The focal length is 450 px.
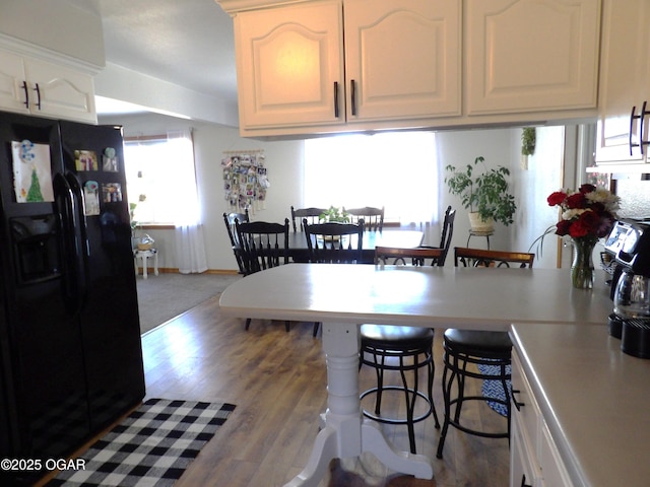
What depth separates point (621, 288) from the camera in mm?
1275

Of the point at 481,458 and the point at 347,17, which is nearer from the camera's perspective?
the point at 347,17

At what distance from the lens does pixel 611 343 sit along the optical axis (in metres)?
1.21

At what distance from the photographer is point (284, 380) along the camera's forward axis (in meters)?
2.98

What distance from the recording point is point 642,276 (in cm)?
120

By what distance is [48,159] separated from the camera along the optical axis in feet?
6.89

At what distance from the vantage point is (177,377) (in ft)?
10.1

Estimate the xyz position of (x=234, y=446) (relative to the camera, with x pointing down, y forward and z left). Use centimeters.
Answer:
(103, 227, 46)

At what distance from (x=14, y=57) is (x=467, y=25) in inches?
82.2

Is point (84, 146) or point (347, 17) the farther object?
point (84, 146)

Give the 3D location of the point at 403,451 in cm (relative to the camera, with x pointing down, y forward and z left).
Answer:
(94, 202, -35)

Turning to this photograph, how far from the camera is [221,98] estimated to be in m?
5.49

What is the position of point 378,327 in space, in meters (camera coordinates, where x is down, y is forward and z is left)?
(0.39, 2.09, -0.25)

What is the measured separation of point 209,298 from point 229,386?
2.39m

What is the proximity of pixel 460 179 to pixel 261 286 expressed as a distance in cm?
398

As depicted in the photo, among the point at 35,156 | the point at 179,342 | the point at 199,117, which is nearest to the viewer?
the point at 35,156

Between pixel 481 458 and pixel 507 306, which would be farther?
pixel 481 458

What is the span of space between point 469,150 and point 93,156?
4351 millimetres

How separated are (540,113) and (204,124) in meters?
5.31

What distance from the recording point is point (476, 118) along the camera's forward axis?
5.73 ft

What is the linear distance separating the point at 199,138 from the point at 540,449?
6106 mm

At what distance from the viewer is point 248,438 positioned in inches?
91.7

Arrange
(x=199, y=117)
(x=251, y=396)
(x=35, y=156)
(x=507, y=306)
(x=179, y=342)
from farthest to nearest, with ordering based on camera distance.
(x=199, y=117) → (x=179, y=342) → (x=251, y=396) → (x=35, y=156) → (x=507, y=306)
